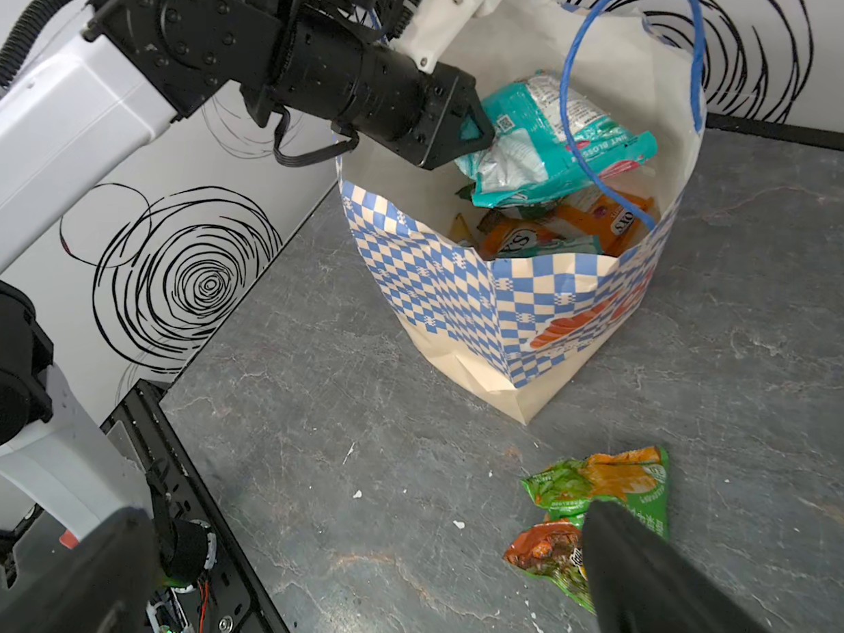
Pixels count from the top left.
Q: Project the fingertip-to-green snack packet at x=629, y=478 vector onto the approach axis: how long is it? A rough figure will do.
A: 189 millimeters
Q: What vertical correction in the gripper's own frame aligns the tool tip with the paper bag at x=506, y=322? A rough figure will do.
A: 88 millimeters down
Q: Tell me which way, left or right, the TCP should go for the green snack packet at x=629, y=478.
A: right
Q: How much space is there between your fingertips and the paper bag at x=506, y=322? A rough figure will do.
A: 242 millimeters
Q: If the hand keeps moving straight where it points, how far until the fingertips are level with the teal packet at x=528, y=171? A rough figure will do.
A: 290 millimeters
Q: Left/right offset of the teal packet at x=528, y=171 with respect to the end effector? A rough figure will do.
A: 131 millimeters to the right
